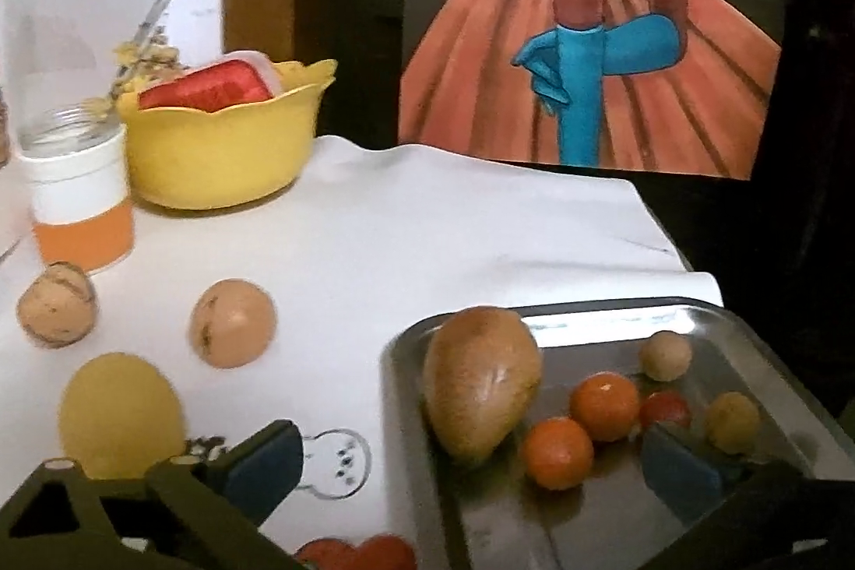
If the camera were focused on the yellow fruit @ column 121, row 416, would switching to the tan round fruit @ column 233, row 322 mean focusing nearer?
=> no
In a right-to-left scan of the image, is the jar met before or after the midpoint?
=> after
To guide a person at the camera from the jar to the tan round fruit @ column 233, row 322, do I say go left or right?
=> right
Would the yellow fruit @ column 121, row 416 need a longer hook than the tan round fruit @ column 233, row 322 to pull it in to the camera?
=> no
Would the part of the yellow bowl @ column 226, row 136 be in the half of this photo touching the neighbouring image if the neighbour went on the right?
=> no
